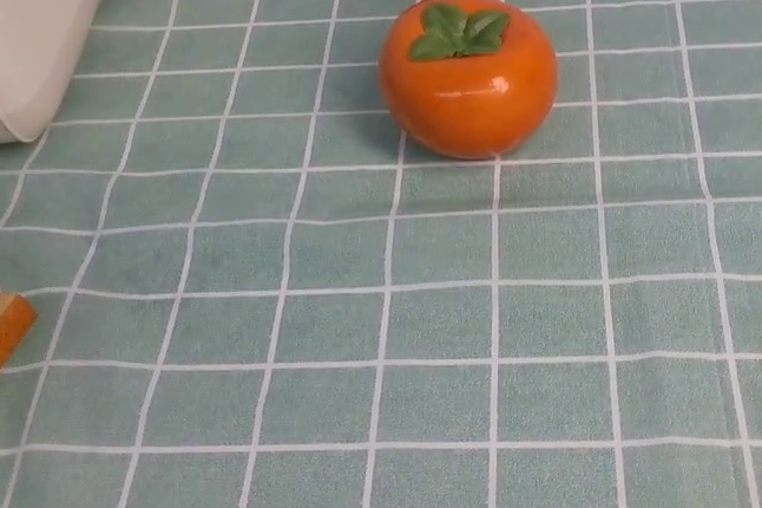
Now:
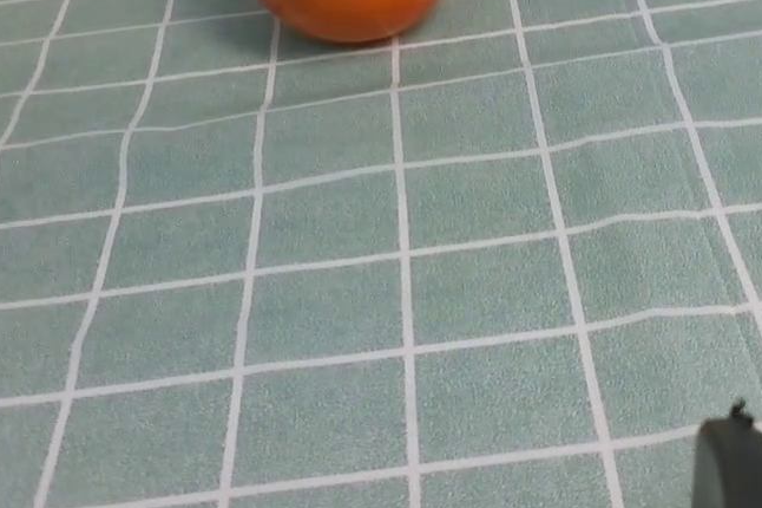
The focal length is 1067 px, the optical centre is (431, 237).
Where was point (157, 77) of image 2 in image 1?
[309, 167]
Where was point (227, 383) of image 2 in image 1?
[363, 453]
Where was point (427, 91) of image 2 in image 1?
[520, 216]
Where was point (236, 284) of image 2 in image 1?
[370, 370]
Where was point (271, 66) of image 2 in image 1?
[399, 169]
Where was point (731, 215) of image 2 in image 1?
[739, 361]
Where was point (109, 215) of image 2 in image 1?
[276, 296]
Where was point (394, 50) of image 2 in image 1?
[496, 165]
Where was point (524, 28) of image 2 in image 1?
[601, 158]
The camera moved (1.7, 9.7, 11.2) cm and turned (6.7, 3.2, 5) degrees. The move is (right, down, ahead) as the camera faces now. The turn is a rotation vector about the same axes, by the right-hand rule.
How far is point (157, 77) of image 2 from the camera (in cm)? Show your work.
In image 1: (309, 167)
Lens distortion: small
Without the rotation = (309, 167) rotated by (-6.7, -3.2, -5) degrees = (248, 305)
Parallax in y = 305 − 77 = 228 px
Pixels from centre = 305 − 237 = 68 px
Depth = (focal length × move down − pixels from centre × move ahead) ÷ parallax = (1067 × 9.7 − 68 × 11.2) ÷ 228 = (10349.9 − 761.6) ÷ 228 = 9588.3 ÷ 228 = 42.1 cm
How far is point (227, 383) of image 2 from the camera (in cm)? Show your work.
In image 1: (363, 453)
Lens distortion: small
Without the rotation = (363, 453) rotated by (-6.7, -3.2, -5) degrees = (325, 596)
Parallax in y = 596 − 383 = 213 px
Pixels from centre = 596 − 237 = 359 px
Depth = (focal length × move down − pixels from centre × move ahead) ÷ parallax = (1067 × 9.7 − 359 × 11.2) ÷ 213 = (10349.9 − 4020.8) ÷ 213 = 6329.1 ÷ 213 = 29.7 cm
